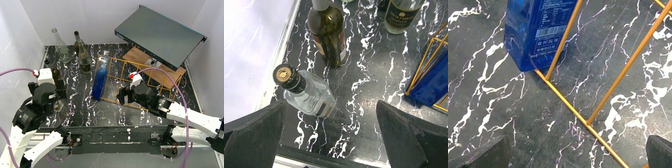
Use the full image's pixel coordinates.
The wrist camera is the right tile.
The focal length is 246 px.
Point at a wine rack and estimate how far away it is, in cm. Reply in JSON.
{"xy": [609, 91], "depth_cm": 26.8}
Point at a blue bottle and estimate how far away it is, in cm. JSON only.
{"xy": [541, 15], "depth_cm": 25.8}
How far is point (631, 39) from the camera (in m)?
0.344
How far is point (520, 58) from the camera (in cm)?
31.5
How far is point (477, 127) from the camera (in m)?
0.362
